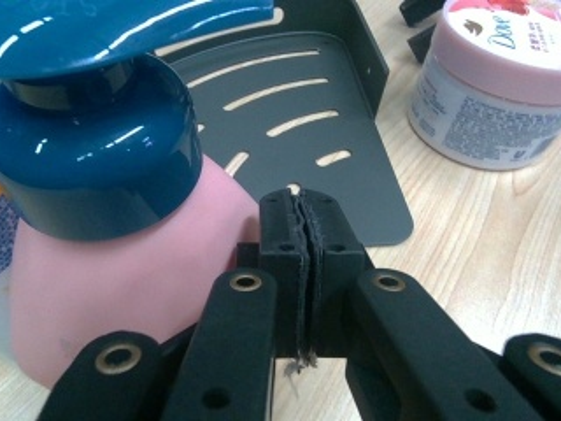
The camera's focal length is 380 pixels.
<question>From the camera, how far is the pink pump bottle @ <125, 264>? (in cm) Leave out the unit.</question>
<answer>8.2</answer>
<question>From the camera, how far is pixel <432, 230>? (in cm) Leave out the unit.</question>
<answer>21.5</answer>
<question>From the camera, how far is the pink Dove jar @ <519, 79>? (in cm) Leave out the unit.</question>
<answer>19.9</answer>
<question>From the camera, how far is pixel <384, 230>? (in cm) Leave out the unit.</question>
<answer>21.0</answer>
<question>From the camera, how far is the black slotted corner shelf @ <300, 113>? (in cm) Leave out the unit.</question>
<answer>26.9</answer>
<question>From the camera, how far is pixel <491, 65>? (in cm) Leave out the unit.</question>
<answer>20.1</answer>
